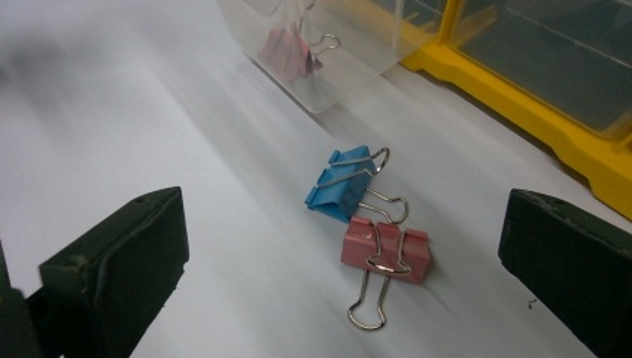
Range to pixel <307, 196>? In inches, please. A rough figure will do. It's about 7 inches away.
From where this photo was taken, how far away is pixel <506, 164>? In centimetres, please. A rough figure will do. I'd say 20 centimetres.
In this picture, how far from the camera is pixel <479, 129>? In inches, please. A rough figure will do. It's 8 inches away.
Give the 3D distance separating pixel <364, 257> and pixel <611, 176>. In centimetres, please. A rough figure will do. They're about 14 centimetres apart.
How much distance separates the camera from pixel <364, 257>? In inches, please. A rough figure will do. About 7 inches.
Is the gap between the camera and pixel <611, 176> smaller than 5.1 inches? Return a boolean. false
